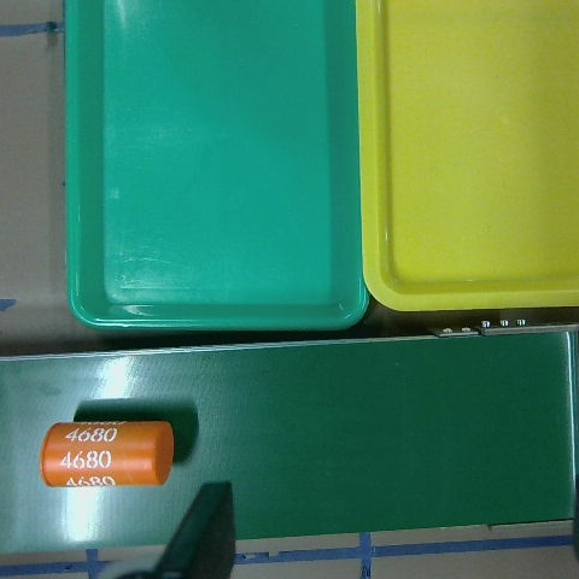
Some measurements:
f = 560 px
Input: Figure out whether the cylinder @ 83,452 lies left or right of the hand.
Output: From the hand's current position, the cylinder @ 83,452 is to the left.
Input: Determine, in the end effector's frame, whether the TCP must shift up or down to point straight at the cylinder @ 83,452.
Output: In the tool frame, pointing straight at the cylinder @ 83,452 requires the gripper to move down.
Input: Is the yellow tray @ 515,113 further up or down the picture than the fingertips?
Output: The yellow tray @ 515,113 is further up in the picture.
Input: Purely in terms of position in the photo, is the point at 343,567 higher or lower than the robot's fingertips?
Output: In the photo, the point at 343,567 appears lower than the robot's fingertips.
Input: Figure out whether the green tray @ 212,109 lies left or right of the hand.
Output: From the hand's current position, the green tray @ 212,109 is to the left.
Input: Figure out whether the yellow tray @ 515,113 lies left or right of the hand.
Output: From the hand's current position, the yellow tray @ 515,113 is to the right.
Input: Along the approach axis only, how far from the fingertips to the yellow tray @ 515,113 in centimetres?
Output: The gripper's remaining advance to be level with the yellow tray @ 515,113 is 36.1 cm.
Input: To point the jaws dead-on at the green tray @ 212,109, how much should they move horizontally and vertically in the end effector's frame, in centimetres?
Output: The alignment correction needed for the green tray @ 212,109 in the tool frame is 14.1 cm left and 18.6 cm up.
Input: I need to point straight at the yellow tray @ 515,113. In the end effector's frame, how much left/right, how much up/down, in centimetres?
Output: The in-plane displacement from the gripper axis to the yellow tray @ 515,113 amounts to 12.9 cm right and 18.4 cm up.
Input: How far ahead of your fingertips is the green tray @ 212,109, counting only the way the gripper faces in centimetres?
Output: Projected onto the approach axis, the distance from the fingertips to the green tray @ 212,109 comes to 35.0 cm.
